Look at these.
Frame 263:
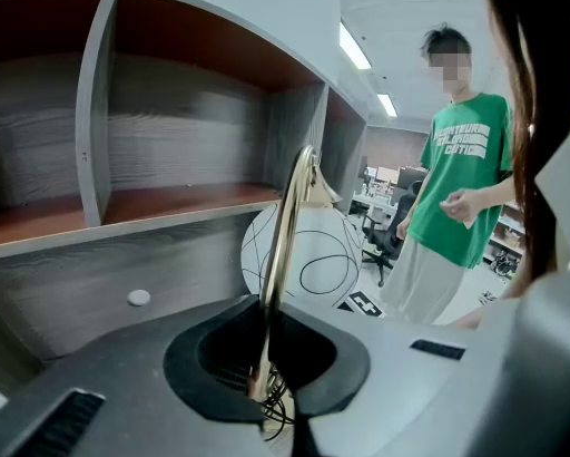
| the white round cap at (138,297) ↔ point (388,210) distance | 2525 mm. |
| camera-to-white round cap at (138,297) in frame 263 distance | 252 mm. |
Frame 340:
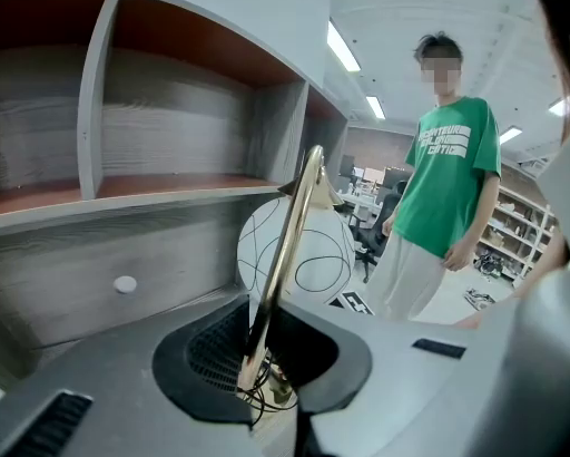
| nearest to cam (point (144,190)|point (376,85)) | Point (144,190). |
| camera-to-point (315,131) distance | 494 mm. |
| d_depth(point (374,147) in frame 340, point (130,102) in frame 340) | 4078 mm. |
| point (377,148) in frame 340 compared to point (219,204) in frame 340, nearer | Point (219,204) in frame 340. |
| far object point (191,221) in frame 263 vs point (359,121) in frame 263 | Point (359,121) in frame 263. |
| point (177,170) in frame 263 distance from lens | 225 mm. |
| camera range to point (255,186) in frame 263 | 307 mm. |
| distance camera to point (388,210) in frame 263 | 2112 mm. |
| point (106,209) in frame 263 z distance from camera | 113 mm. |
